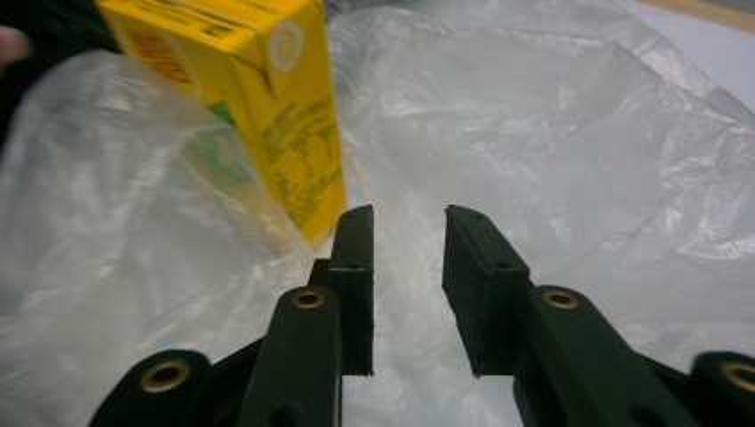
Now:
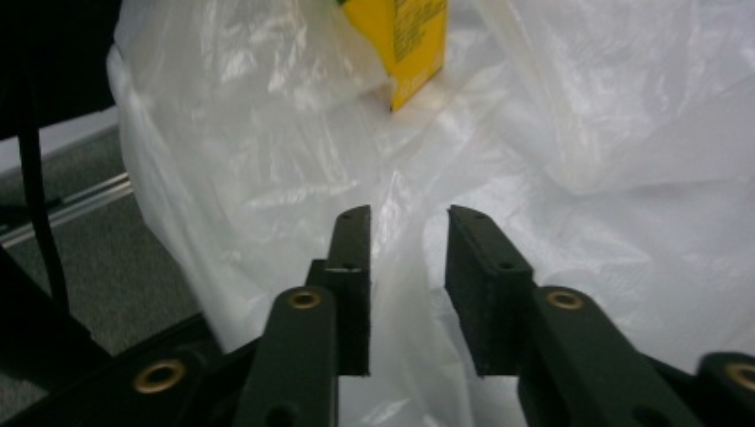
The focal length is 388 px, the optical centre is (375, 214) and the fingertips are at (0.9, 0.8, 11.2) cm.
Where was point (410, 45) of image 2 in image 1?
[307, 216]
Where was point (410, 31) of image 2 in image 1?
[305, 207]
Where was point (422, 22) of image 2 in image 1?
[318, 194]
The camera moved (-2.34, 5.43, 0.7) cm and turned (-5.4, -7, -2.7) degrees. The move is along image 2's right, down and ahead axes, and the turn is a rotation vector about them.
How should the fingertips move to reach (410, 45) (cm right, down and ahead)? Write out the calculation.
Match in image 1: (307, 216)
Lens distortion: small
With the camera's turn undone = (307, 216) rotated by (5.4, 7, 2.7) degrees = (356, 177)
Parallax in y = 177 - 45 = 132 px
Pixels from centre = 177 - 214 = -37 px
Depth = (focal length × move down - pixels from centre × move ahead) / parallax = (388 × 5.43 - (-37) × 0.7) / 132 = (2106.84 - (-25.9)) / 132 = 2132.74 / 132 = 16.2 cm
Right of the camera = (x - centre x) × depth / focal length = (410 - 375) × 16.2 / 388 = 1.5 cm
Down from the camera = (y - centre y) × depth / focal length = (45 - 214) × 16.2 / 388 = -7.1 cm
Offset = (right, down, depth) - fingertips = (1.5, -7.1, 16.2) - (0.9, 0.8, 11.2) = (0.6, -7.9, 5.0) cm
Would closing now pinch that exact spot? no
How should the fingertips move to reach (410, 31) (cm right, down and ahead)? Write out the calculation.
Match in image 1: (305, 207)
Lens distortion: small
With the camera's turn undone = (305, 207) rotated by (5.4, 7, 2.7) degrees = (354, 168)
Parallax in y = 168 - 31 = 137 px
Pixels from centre = 168 - 214 = -46 px
Depth = (focal length × move down - pixels from centre × move ahead) / parallax = (388 × 5.43 - (-46) × 0.7) / 137 = (2106.84 - (-32.2)) / 137 = 2139.04 / 137 = 15.6 cm
Right of the camera = (x - centre x) × depth / focal length = (410 - 375) × 15.6 / 388 = 1.4 cm
Down from the camera = (y - centre y) × depth / focal length = (31 - 214) × 15.6 / 388 = -7.4 cm
Offset = (right, down, depth) - fingertips = (1.4, -7.4, 15.6) - (0.9, 0.8, 11.2) = (0.5, -8.2, 4.4) cm
Would closing now pinch that exact spot? no
